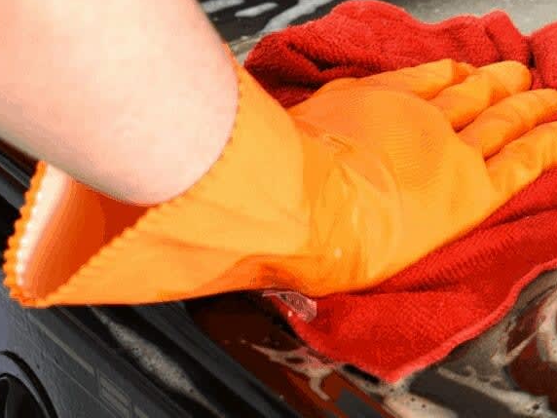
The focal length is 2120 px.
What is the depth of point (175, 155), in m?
0.890
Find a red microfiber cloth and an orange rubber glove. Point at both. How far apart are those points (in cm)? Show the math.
Red microfiber cloth: at (501, 238), depth ≈ 103.5 cm
Orange rubber glove: at (304, 191), depth ≈ 95.8 cm
Offset in the image plane ≈ 9.2 cm
Depth offset = 103.5 − 95.8 = 7.7 cm
Distance = √(offset in the image plane² + depth offset²) = √(9.2² + 7.7²) = 12.0 cm
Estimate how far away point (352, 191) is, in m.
0.995
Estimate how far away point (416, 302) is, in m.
0.993
